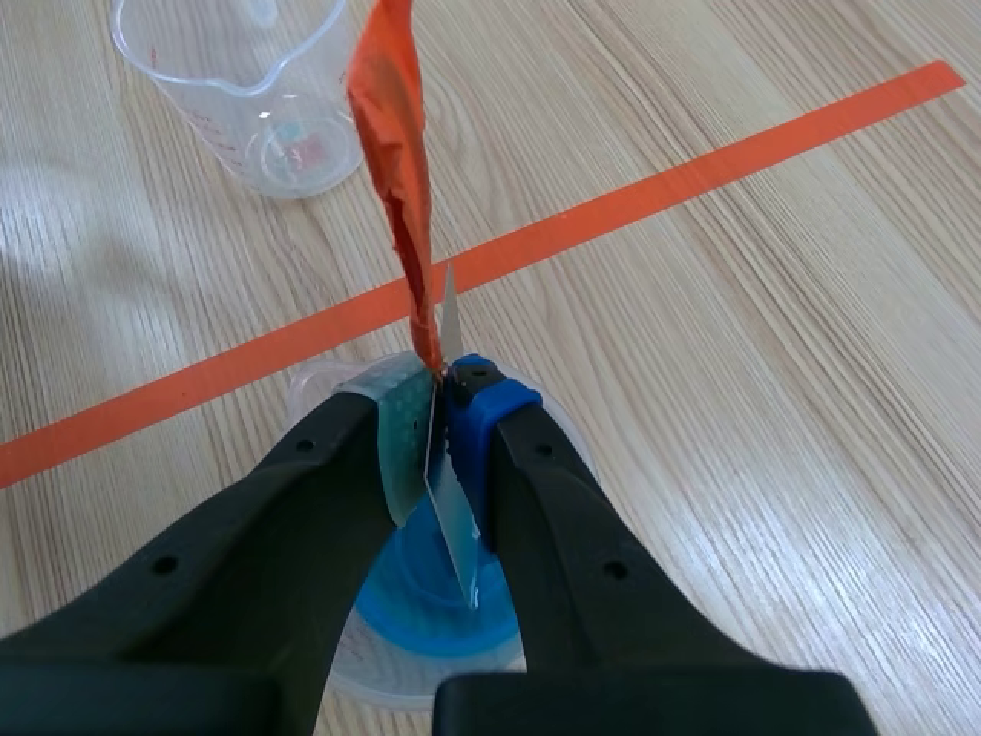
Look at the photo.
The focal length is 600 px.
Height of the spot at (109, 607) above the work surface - 18.9 cm
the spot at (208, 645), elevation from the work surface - 18.3 cm
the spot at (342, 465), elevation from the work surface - 16.1 cm
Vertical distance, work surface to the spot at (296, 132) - 4.4 cm
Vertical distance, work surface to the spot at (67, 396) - 0.0 cm
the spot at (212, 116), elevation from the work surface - 6.7 cm
